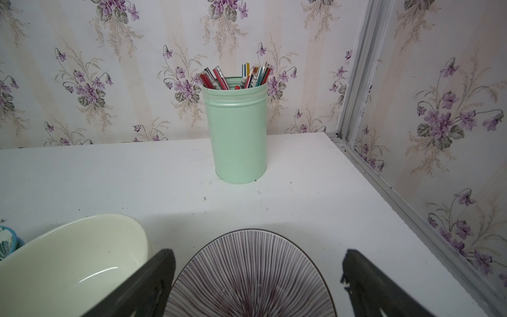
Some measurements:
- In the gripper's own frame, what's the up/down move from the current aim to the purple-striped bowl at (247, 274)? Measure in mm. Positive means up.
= -76
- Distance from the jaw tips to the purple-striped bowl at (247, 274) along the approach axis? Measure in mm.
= 40
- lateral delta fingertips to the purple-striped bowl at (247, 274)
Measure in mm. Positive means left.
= +8
